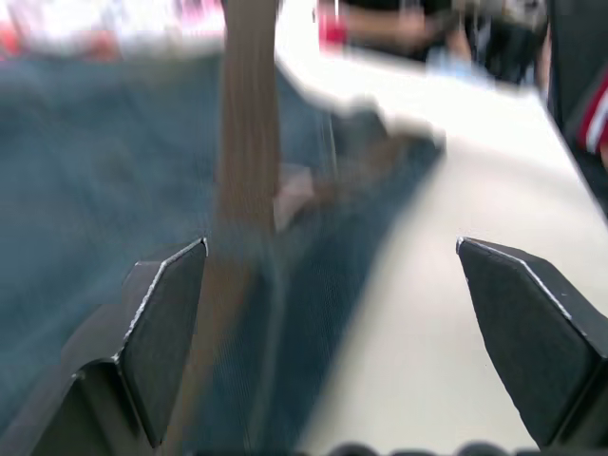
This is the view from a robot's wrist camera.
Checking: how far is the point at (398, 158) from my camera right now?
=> 315 mm
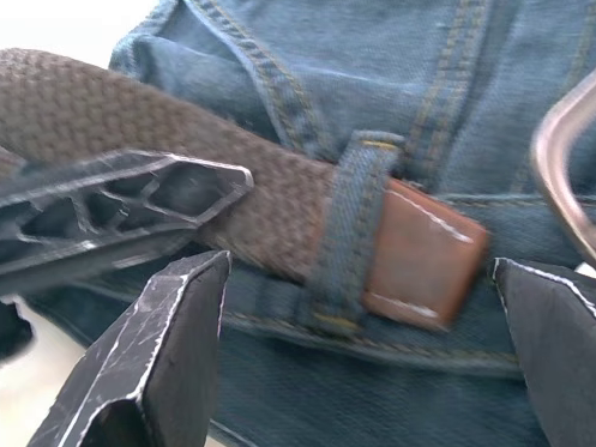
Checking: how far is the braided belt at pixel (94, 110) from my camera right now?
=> 139 mm
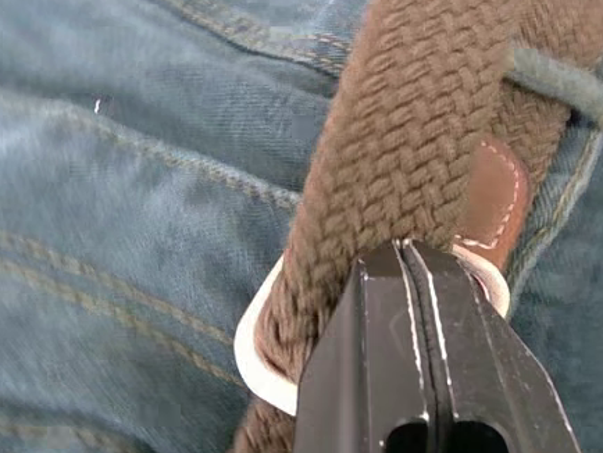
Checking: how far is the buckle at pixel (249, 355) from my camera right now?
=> 93 mm
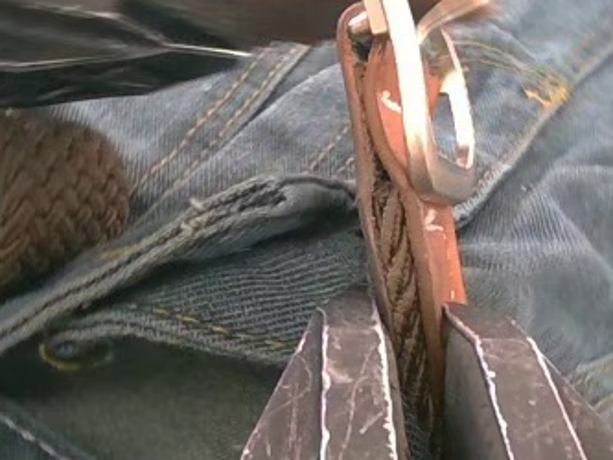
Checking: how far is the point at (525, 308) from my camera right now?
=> 151 mm
